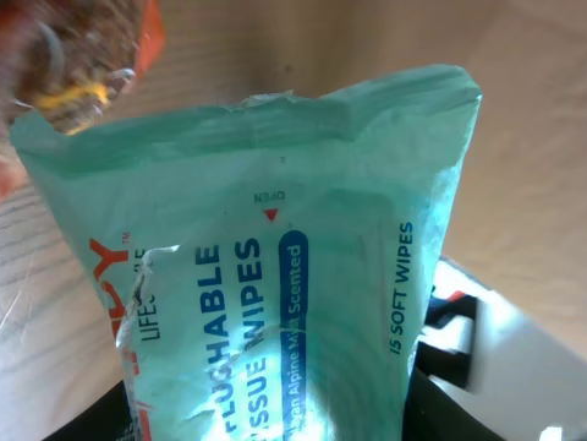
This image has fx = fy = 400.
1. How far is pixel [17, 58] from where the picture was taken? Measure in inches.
3.5 inches
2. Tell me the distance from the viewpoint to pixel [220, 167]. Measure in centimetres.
6.3 centimetres
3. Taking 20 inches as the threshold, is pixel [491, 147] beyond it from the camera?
yes
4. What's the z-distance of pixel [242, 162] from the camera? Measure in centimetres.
6.3 centimetres
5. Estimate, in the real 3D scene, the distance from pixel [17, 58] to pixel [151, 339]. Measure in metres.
0.074 metres
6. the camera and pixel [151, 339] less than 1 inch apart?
no
